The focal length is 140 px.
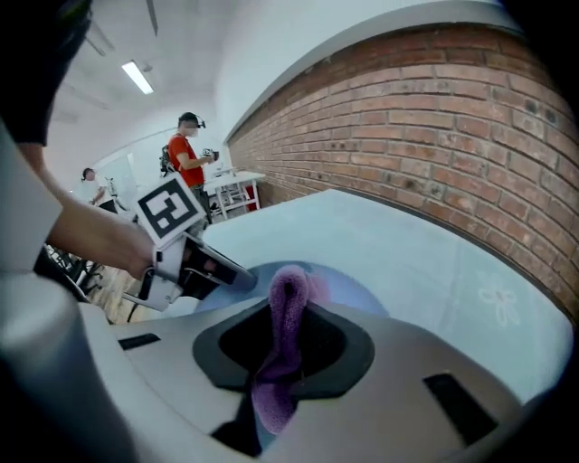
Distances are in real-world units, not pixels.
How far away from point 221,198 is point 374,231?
3.988 feet

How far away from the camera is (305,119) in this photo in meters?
0.697

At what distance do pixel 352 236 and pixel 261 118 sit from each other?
1440mm

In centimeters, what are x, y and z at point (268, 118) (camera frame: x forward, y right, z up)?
(102.4, -18.7, 100.0)

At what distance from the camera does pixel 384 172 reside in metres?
0.451

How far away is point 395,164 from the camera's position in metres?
0.402

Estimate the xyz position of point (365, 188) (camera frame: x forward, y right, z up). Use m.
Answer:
(0.552, 0.343, 0.182)

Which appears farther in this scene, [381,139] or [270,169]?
[270,169]

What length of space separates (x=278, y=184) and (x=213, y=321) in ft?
4.415

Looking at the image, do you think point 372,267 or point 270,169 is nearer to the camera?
point 372,267

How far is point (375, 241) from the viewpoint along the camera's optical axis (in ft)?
0.941

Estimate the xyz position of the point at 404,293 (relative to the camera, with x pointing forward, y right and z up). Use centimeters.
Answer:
(17.1, 18.9, -10.5)

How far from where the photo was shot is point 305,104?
0.639 meters

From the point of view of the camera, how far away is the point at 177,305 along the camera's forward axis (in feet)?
0.611

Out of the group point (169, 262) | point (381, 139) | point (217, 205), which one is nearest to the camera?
point (169, 262)

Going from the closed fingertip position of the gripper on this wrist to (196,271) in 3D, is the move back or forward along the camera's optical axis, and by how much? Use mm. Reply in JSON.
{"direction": "forward", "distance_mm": 40}

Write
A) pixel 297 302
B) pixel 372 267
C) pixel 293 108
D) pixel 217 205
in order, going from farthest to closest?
pixel 217 205
pixel 293 108
pixel 372 267
pixel 297 302

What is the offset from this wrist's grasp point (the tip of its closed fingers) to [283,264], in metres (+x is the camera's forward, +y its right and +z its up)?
(0.110, -0.002, -0.004)

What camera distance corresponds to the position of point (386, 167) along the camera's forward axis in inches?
17.25

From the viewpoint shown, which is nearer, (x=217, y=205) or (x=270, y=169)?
(x=270, y=169)

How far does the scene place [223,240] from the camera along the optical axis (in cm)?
35.2

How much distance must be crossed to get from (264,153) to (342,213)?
1267 mm

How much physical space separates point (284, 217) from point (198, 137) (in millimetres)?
3860

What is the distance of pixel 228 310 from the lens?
2.95 inches

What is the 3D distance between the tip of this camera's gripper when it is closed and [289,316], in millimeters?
23

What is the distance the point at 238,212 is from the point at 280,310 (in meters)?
1.840

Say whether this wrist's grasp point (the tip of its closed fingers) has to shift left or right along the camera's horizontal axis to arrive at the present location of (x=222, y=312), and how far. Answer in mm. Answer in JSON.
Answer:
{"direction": "left", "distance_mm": 34}
